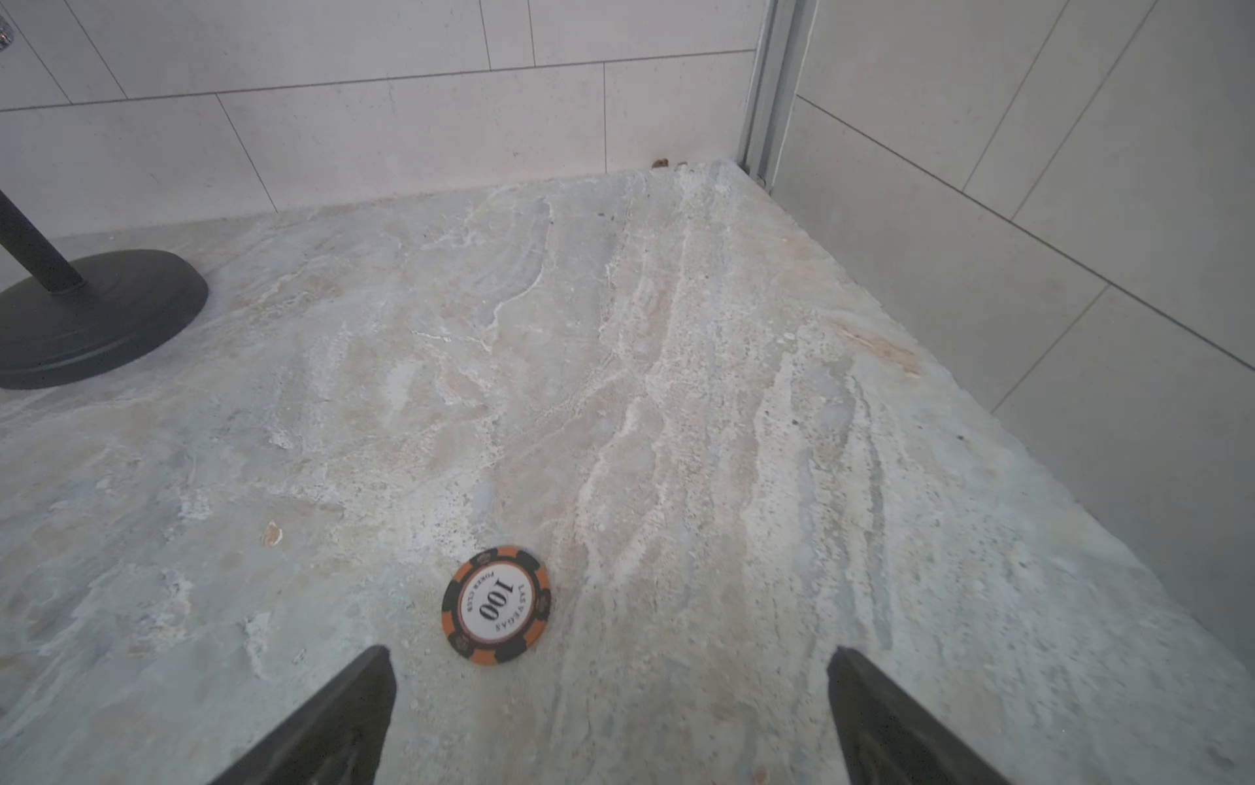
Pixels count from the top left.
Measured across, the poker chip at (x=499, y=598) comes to 4.1 cm.
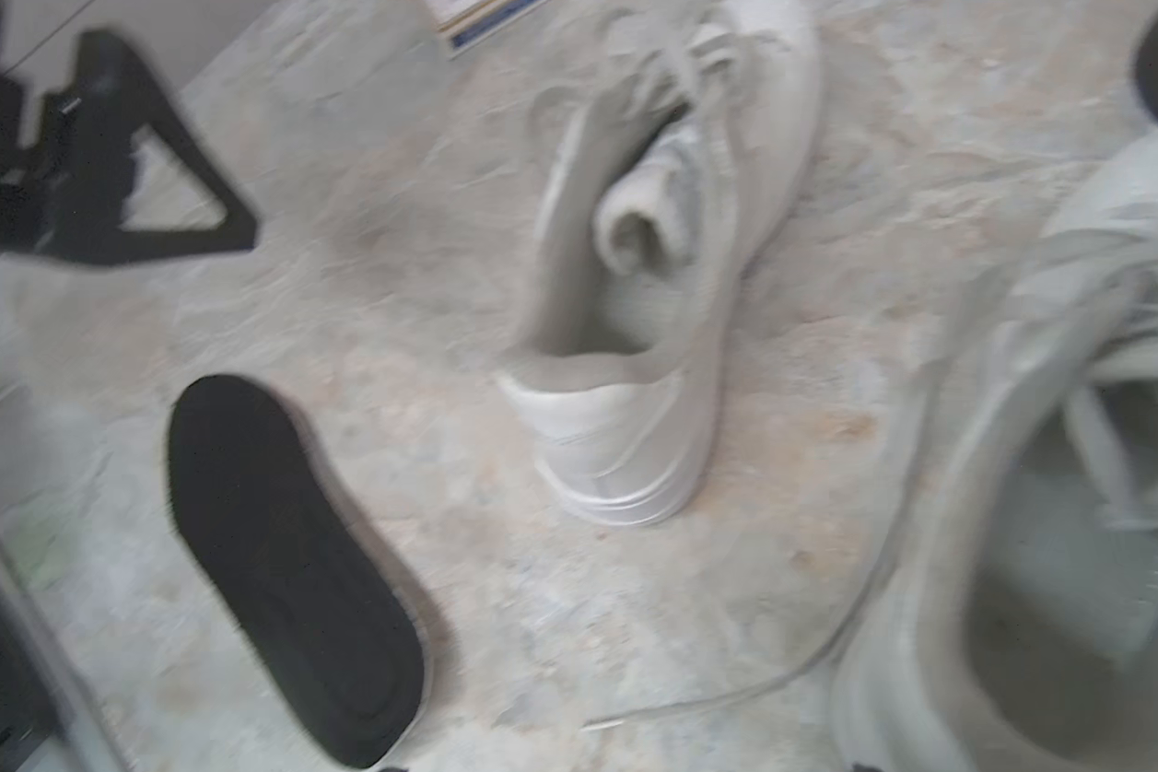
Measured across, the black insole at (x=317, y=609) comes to 7.0 cm.
